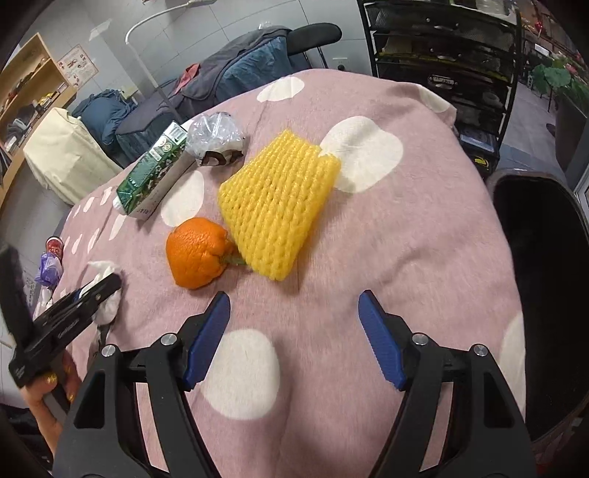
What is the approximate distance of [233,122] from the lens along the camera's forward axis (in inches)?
7.84

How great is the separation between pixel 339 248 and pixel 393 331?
0.222 feet

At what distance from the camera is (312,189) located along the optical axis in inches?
5.31

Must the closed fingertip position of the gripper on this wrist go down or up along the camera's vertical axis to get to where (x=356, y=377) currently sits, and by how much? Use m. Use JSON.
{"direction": "down", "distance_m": 0.035}

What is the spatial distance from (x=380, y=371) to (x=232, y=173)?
8.08 inches

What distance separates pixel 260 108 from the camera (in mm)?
237

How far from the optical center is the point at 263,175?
0.153 m

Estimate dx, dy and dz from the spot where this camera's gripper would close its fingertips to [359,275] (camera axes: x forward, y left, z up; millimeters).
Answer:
(-6, -35, 15)

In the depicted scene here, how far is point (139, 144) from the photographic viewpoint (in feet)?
3.891

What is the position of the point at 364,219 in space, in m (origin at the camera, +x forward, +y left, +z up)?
(0.134, -0.043, 0.012)

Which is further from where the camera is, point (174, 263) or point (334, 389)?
point (174, 263)

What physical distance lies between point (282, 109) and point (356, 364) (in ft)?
0.803

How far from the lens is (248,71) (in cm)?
64.7

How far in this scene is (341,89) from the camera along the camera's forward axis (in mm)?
206

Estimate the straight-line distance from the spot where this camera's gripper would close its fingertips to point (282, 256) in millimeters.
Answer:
29

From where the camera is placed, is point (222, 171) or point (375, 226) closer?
point (375, 226)

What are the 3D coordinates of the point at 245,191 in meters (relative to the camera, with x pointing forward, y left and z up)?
(0.159, 0.036, 0.034)

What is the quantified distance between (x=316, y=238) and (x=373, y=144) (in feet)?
0.271

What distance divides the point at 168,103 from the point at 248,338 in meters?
0.850

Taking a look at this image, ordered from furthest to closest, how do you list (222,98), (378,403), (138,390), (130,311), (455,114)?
1. (222,98)
2. (455,114)
3. (130,311)
4. (138,390)
5. (378,403)

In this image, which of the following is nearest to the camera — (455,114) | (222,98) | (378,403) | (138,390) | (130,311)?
(378,403)

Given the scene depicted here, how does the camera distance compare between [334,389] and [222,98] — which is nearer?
[334,389]

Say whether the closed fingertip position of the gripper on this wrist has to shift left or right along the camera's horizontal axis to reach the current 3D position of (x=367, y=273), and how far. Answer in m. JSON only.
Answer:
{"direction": "right", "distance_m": 0.040}

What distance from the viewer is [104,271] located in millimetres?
191

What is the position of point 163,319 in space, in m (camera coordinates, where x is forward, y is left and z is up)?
(0.173, 0.120, -0.075)

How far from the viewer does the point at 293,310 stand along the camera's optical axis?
0.492ft

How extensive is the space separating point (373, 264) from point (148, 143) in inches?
58.19
